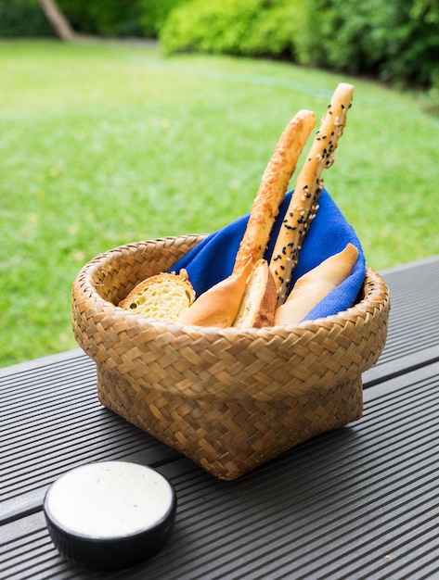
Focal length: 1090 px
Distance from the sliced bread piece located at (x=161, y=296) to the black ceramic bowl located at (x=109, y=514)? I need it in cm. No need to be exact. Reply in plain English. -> I'd say 20 centimetres.
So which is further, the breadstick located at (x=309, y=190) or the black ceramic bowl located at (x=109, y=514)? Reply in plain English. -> I'd go with the breadstick.
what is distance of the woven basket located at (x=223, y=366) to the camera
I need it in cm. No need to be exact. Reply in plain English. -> Maybe 61 centimetres.
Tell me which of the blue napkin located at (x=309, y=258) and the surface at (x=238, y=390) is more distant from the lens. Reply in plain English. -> It's the blue napkin located at (x=309, y=258).
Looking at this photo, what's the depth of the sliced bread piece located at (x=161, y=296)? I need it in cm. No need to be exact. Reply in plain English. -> I'd estimate 74 centimetres.
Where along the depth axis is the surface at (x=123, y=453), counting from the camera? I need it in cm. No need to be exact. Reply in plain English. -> Estimated at 68 centimetres.
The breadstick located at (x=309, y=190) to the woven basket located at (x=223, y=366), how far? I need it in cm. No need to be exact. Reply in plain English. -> Looks like 19 centimetres.
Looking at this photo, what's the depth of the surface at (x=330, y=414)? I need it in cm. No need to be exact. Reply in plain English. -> 69 centimetres or so.
